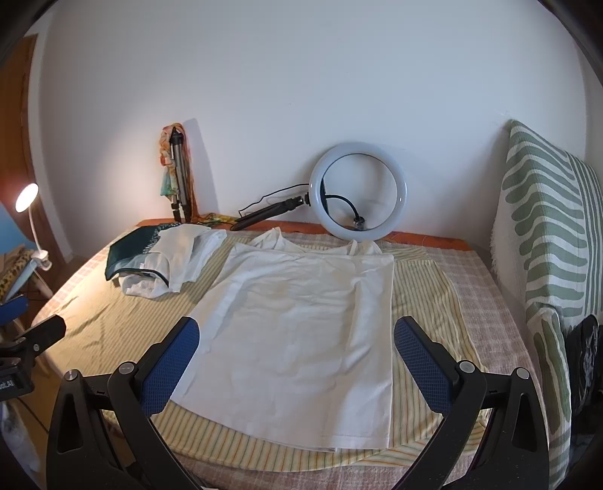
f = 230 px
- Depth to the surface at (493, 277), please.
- 16.5 in
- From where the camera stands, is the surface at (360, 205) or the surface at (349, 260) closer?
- the surface at (349, 260)
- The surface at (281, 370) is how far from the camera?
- 11.1 in
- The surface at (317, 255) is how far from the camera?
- 20.0 in
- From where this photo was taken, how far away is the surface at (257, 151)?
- 22.9 in
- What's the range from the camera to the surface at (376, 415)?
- 8.5 in
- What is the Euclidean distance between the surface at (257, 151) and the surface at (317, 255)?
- 12.8 in
